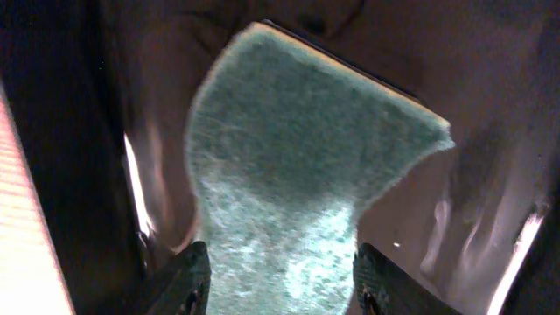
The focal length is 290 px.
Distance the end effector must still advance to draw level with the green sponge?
Roughly 1.3 inches ahead of the tips.

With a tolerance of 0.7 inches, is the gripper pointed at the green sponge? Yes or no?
No.

